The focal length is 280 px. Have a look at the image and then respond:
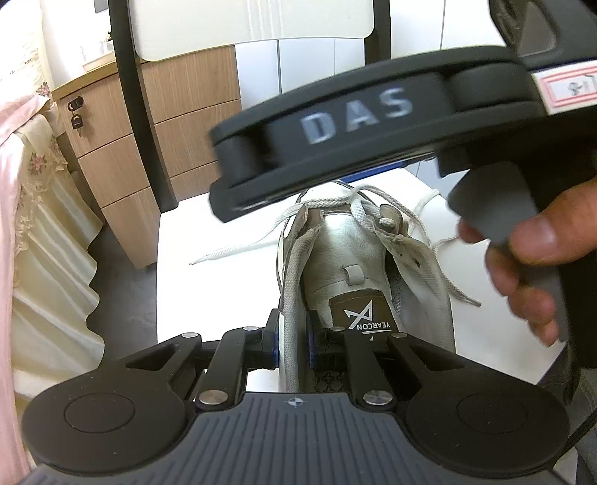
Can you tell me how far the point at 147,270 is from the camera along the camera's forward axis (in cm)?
76.6

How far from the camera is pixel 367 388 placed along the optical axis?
0.206 feet

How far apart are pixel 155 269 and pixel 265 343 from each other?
784 millimetres

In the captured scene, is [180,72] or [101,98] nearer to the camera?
[101,98]

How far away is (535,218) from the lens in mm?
69

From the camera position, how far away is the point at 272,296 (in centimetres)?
23.8

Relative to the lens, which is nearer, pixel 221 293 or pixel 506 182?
pixel 506 182

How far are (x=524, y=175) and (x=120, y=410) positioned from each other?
137 millimetres

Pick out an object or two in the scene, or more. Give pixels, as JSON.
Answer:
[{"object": "shoe", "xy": [347, 261]}]

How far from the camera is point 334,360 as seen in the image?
0.307ft

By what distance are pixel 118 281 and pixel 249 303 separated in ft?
2.373

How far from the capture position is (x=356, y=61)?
621 millimetres

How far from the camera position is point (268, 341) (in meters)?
0.102

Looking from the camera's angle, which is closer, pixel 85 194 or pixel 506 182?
pixel 506 182

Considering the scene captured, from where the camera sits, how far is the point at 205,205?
329 millimetres

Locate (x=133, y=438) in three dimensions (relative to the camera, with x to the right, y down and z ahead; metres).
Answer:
(-0.033, 0.038, 0.040)

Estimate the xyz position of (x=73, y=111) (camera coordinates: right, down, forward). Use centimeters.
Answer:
(-44.3, -27.6, 37.3)

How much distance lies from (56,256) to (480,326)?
0.695m
